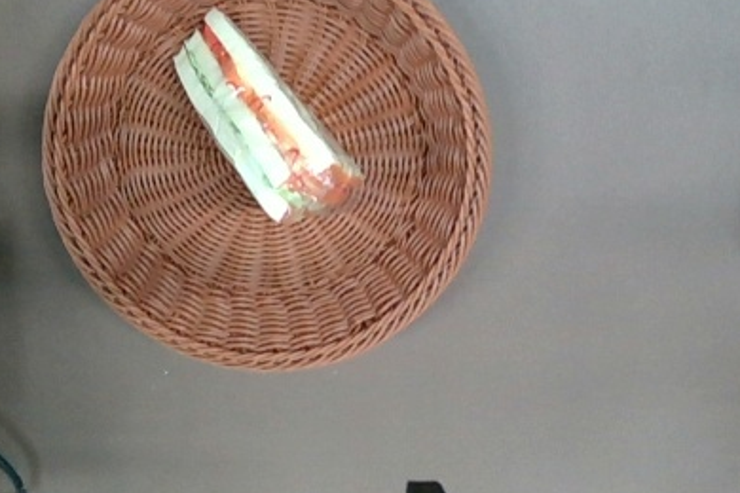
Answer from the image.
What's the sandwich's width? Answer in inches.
Somewhere near 2.1 inches.
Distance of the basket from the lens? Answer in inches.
21.0 inches from the camera.
